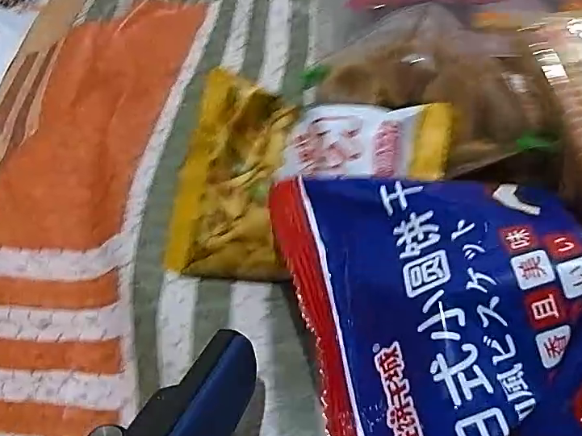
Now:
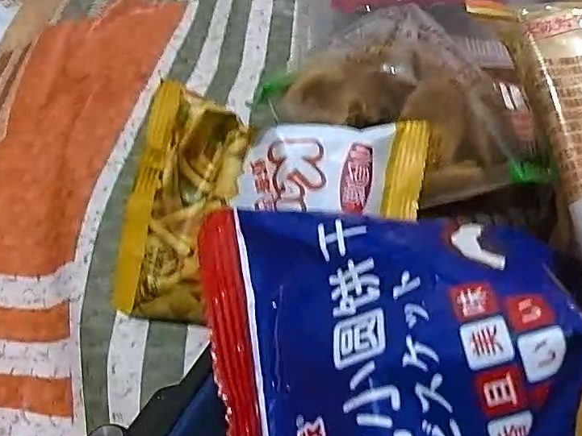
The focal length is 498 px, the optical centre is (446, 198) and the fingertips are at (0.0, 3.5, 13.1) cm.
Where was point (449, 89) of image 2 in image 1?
[465, 75]
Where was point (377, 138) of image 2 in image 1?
[405, 117]
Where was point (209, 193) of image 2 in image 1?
[258, 164]
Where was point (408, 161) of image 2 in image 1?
[433, 136]
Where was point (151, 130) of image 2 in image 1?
[202, 111]
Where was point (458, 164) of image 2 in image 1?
[477, 140]
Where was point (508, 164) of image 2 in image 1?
[519, 139]
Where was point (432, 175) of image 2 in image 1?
[455, 148]
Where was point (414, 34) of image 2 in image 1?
[434, 29]
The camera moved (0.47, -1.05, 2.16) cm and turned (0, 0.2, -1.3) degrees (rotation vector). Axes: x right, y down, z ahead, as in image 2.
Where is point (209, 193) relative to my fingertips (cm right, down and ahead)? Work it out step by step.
Match in image 1: (258, 164)
Lens distortion: too large to triangulate
Depth by eye ≈ 12.0 cm
Right of the camera ≈ -6.2 cm
Down from the camera ≈ -0.1 cm
From the fingertips = (right, down, depth) − fingertips = (-6.2, -0.1, 12.0) − (0.0, 3.5, 13.1) = (-6.2, -3.6, -1.1) cm
Between the fingers? no
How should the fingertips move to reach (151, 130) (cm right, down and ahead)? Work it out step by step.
Match in image 1: (202, 111)
Lens distortion: too large to triangulate
Depth by eye ≈ 11.9 cm
Right of the camera ≈ -8.1 cm
Down from the camera ≈ -1.9 cm
From the fingertips = (right, down, depth) − fingertips = (-8.1, -1.9, 11.9) − (0.0, 3.5, 13.1) = (-8.1, -5.4, -1.2) cm
Between the fingers? no
